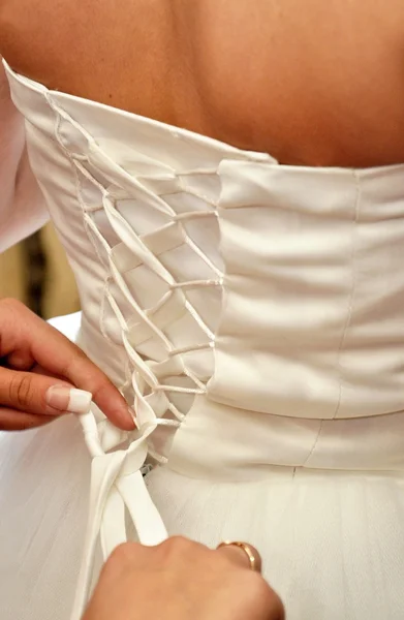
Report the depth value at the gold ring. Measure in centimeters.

47.1 centimeters.

